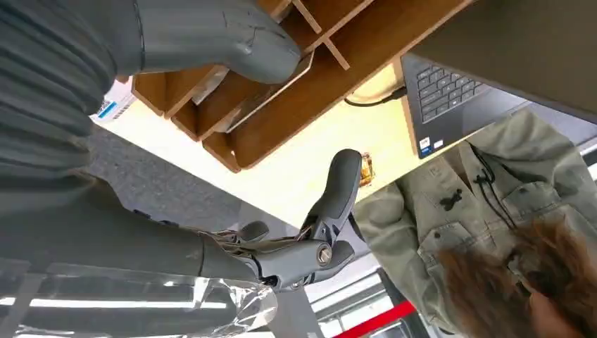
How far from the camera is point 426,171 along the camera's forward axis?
786mm

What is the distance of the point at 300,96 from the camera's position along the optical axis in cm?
20.1

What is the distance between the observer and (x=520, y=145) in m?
0.779

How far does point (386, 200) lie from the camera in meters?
0.840

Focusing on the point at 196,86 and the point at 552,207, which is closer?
the point at 196,86

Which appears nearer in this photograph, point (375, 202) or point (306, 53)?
point (306, 53)

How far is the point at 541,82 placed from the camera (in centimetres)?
17.3

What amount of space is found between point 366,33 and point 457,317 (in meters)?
0.717

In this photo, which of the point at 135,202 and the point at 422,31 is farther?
the point at 135,202

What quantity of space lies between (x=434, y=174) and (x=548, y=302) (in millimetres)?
345

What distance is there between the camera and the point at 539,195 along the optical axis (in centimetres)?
71.7

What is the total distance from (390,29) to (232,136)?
12.8cm

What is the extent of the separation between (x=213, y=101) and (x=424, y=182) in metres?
0.696

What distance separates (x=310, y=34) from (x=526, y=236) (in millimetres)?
747

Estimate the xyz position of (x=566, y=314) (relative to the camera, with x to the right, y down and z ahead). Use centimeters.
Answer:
(51.9, 27.8, 58.7)

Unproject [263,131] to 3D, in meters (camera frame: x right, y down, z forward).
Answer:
(-0.024, -0.028, 0.211)

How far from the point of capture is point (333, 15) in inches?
6.66

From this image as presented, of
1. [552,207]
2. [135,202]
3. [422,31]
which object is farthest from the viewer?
[135,202]

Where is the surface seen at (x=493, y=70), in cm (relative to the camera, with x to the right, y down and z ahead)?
(13.2, -6.8, 20.4)

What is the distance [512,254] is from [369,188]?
0.378m

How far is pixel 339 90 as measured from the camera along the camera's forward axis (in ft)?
0.606

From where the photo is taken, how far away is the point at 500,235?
27.34 inches

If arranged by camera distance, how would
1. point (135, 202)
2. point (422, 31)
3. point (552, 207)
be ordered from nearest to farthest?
point (422, 31), point (552, 207), point (135, 202)
